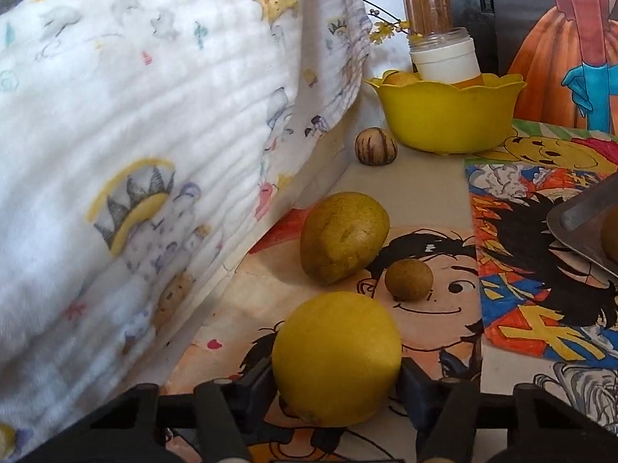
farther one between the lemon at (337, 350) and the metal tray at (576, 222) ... the metal tray
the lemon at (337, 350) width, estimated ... 4.9 centimetres
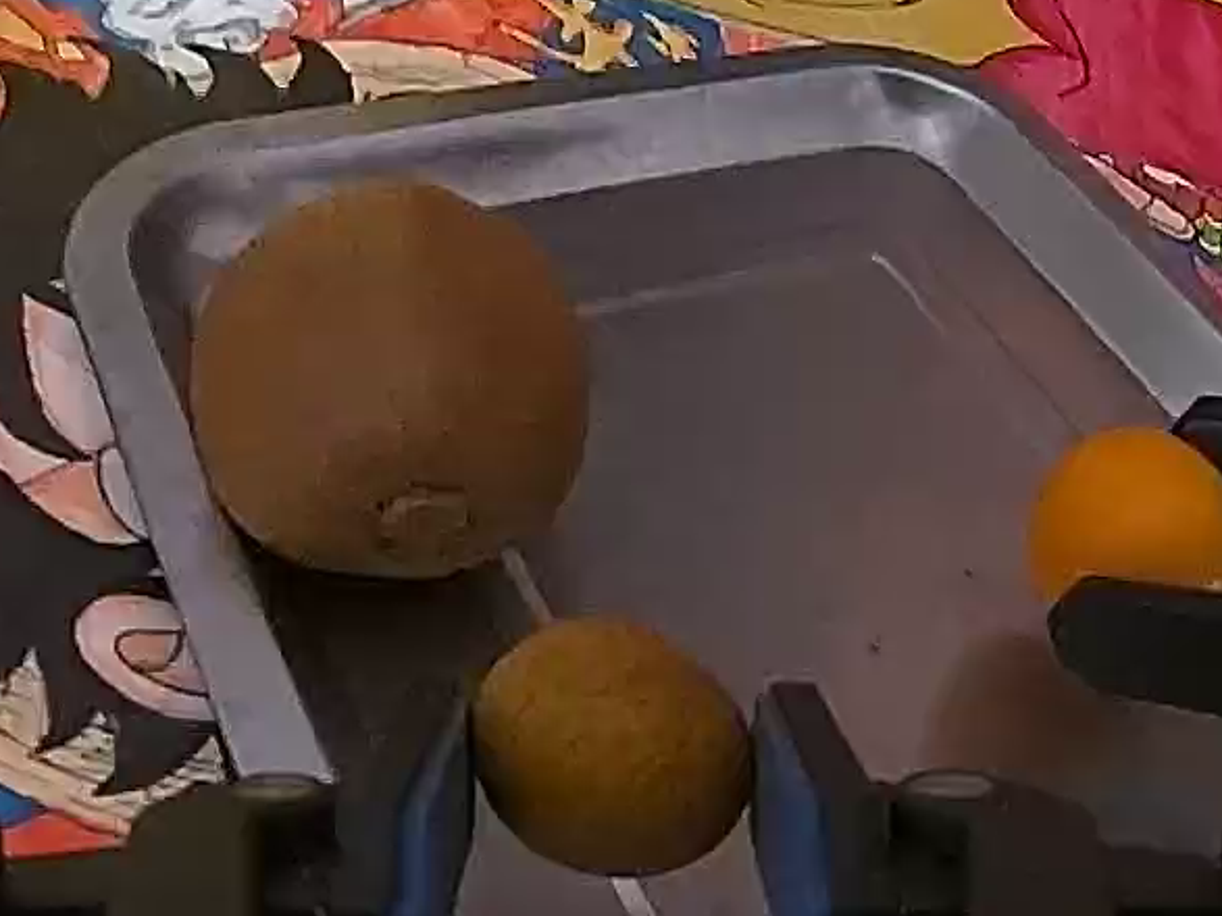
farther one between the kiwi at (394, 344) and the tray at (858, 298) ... the tray
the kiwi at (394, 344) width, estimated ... 5.5 centimetres
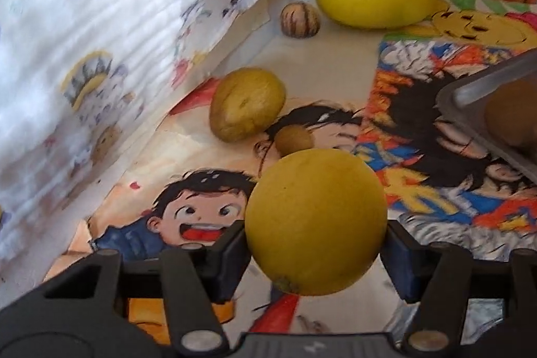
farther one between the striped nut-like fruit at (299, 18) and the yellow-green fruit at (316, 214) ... the striped nut-like fruit
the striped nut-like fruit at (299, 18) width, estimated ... 5.0 centimetres
